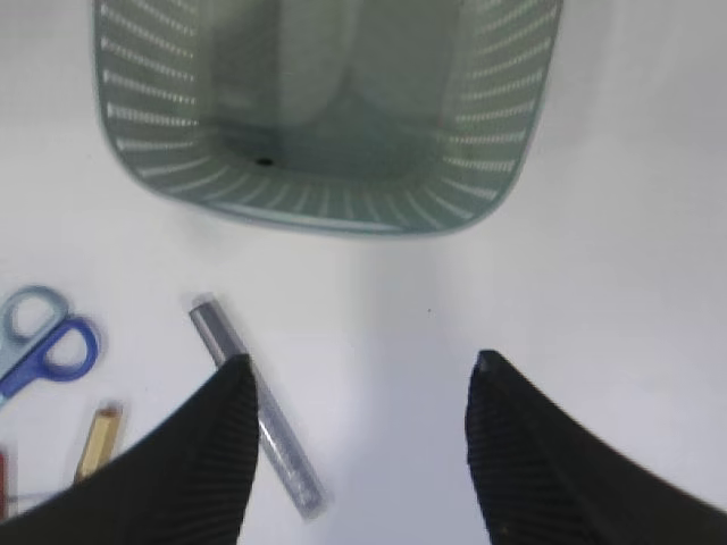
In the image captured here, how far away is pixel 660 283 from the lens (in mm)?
297

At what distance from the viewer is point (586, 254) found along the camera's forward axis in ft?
0.964

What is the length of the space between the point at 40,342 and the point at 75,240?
5.4 centimetres

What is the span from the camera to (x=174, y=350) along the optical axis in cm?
29.2

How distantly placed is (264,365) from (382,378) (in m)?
0.063

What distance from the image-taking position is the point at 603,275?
11.63 inches

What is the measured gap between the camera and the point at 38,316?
0.286 metres

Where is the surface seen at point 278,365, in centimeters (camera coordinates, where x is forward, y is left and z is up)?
(29.5, 4.6, -6.1)

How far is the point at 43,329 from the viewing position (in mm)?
282

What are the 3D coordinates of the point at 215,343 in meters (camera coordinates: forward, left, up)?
(0.281, 0.076, -0.047)

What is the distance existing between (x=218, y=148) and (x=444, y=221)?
12.6 centimetres

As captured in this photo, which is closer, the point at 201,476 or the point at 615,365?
the point at 201,476

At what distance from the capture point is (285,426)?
0.972 ft

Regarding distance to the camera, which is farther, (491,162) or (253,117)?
(253,117)

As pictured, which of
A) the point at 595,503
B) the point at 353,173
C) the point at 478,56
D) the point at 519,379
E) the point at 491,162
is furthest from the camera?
the point at 353,173

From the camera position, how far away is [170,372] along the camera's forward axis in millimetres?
293

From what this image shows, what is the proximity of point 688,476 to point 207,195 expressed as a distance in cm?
29.7

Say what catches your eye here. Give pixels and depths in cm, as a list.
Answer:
- basket [331, 114]: 28.0 cm
- silver pen [277, 436]: 29.0 cm
